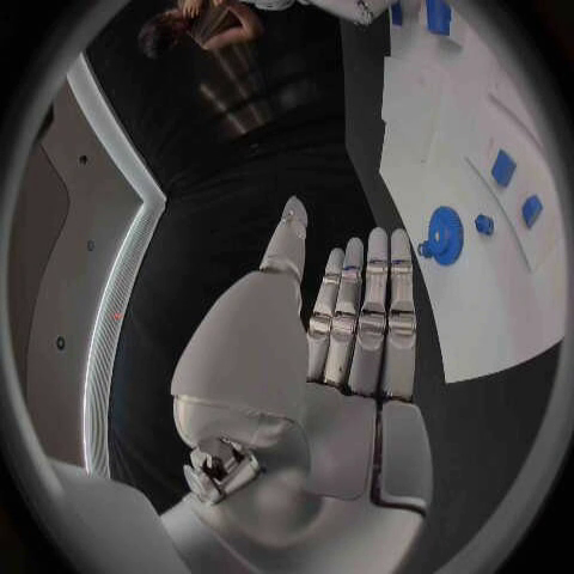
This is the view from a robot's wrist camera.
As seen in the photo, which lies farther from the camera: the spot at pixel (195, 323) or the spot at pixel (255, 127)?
The spot at pixel (255, 127).

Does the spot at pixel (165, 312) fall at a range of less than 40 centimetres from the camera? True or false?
False.

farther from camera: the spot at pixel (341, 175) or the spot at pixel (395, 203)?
The spot at pixel (341, 175).

